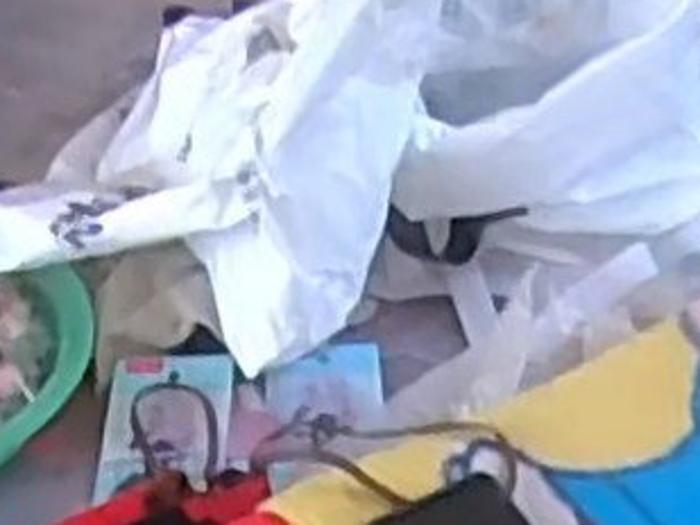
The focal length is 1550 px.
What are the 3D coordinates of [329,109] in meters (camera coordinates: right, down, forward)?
(-0.012, -0.090, 0.911)

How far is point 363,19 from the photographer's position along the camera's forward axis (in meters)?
0.92

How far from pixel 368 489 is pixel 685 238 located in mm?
357

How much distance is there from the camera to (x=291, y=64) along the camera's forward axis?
2.942 ft

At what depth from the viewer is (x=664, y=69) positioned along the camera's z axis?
1.04 meters

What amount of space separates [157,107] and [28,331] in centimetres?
23.2

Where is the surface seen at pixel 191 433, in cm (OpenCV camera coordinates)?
(-9.5, 10.3, 93.1)

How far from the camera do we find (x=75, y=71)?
1271 mm

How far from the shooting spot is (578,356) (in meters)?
0.92

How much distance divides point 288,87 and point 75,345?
212 mm

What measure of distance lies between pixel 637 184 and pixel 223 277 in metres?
0.28

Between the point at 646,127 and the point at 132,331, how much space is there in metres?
0.36

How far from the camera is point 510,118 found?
98.9 cm

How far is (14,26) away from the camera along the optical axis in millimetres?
1339

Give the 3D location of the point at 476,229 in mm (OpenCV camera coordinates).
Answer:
(85, -22, 1038)

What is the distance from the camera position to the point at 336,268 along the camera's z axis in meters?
0.94

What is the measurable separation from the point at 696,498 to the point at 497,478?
109mm

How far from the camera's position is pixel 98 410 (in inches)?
37.84
